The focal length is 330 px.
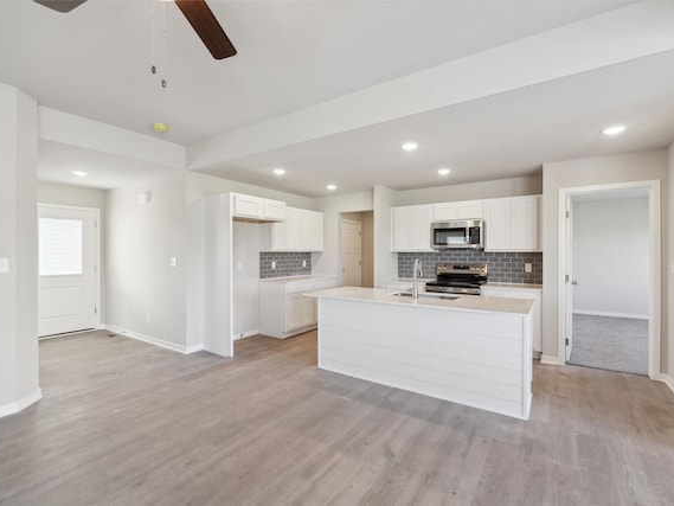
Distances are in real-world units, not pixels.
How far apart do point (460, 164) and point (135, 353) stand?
16.1ft

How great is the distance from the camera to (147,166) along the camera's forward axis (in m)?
4.23

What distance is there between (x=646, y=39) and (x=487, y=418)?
9.01 feet

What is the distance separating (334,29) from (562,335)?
4.08 m

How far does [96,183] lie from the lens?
519cm

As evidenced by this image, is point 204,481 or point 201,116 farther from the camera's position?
point 201,116

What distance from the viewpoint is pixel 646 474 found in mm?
2005

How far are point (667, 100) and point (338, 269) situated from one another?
4826 millimetres

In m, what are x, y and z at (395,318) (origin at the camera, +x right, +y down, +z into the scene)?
(0.59, 0.66, 3.33)

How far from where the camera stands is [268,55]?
91.2 inches

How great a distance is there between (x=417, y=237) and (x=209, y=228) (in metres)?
3.20

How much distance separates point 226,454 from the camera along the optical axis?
7.40 feet

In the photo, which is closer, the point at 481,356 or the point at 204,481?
the point at 204,481

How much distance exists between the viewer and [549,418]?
8.79 ft

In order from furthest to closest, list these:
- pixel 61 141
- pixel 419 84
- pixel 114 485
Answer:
pixel 61 141, pixel 419 84, pixel 114 485

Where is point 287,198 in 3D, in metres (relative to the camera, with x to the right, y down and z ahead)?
(-0.92, -1.02, 6.20)

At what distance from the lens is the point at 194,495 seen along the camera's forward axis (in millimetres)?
1879

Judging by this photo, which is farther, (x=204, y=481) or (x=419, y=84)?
(x=419, y=84)

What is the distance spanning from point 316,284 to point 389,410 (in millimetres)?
3171

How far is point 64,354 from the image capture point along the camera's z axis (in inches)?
173

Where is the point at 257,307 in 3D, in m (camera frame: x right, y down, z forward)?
(-1.31, 0.90, 5.51)

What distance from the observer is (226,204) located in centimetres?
423

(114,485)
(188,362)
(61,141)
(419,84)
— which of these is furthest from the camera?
(188,362)
